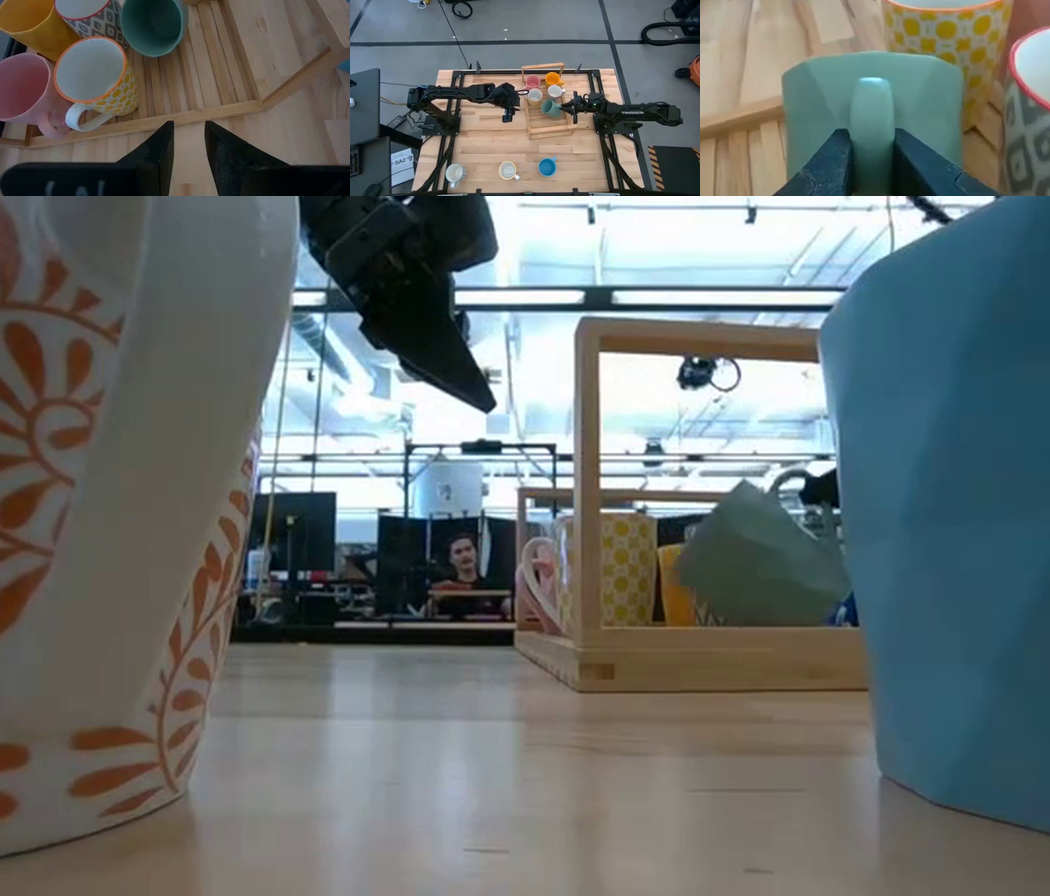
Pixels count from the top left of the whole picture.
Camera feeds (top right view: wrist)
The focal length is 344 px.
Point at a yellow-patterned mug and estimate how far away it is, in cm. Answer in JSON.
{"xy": [947, 28], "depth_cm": 20.4}
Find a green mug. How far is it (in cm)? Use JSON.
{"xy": [874, 87], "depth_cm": 10.7}
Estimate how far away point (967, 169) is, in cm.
23.5
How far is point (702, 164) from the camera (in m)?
0.271
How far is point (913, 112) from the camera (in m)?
0.129
